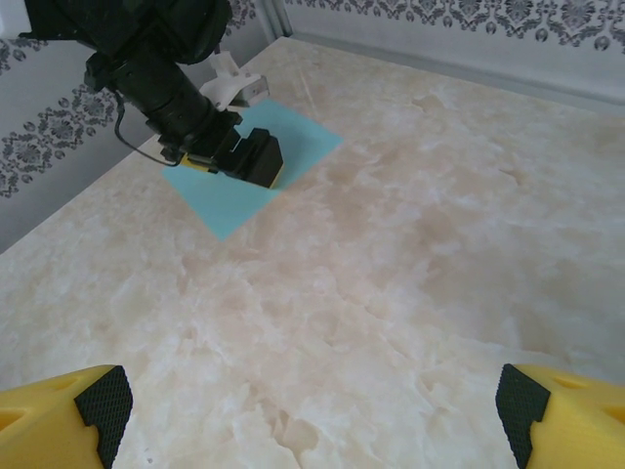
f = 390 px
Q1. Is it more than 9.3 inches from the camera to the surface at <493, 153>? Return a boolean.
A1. True

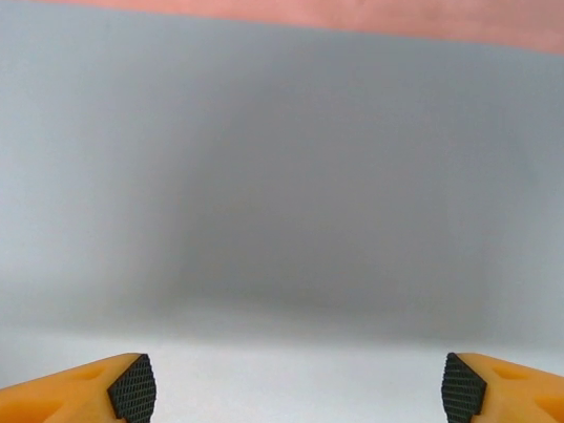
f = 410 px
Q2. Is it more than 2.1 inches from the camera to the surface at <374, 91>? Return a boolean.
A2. True

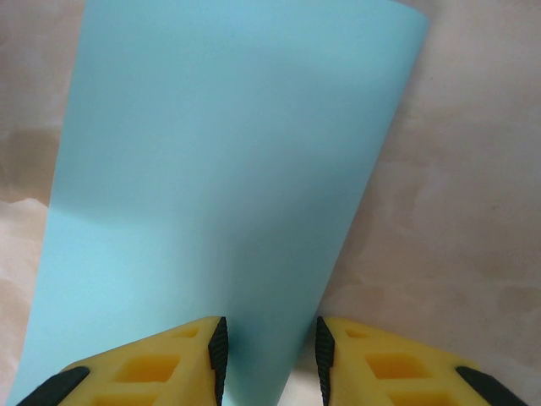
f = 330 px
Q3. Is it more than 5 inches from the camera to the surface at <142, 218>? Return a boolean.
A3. False

